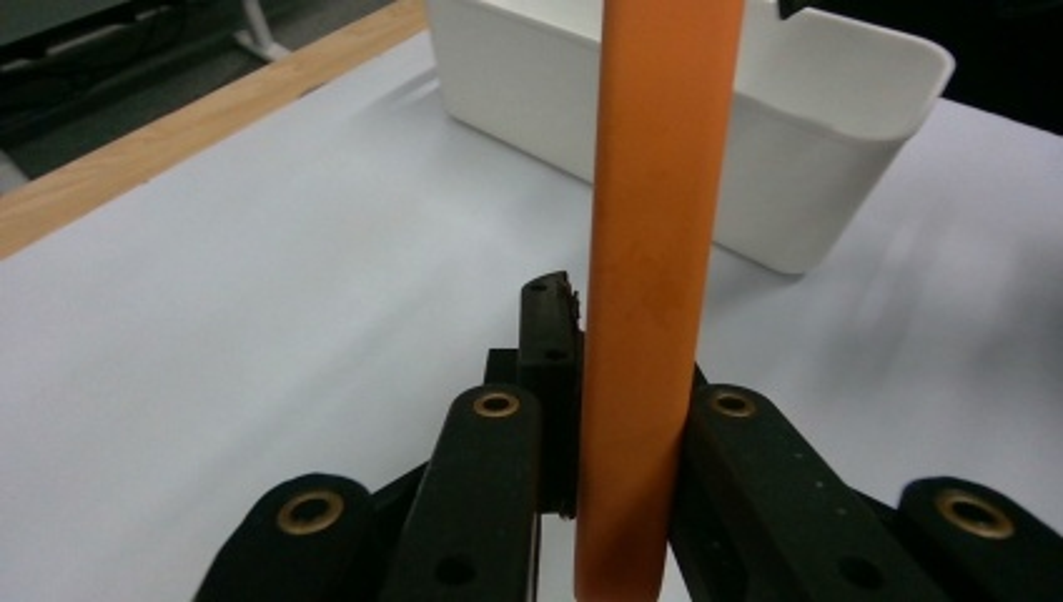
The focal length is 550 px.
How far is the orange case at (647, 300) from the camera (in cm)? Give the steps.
Real size ≈ 1.4 cm
Edges: (590, 297), (703, 303)
Size in the image = √((703 − 590)² + (303 − 297)²) = 113 px
Distance from the camera = focal length × real size ÷ size in the image = 550 × 1.4 ÷ 113 = 6.8 cm
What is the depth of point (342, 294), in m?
0.288
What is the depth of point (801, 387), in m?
0.254
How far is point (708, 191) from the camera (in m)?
0.061
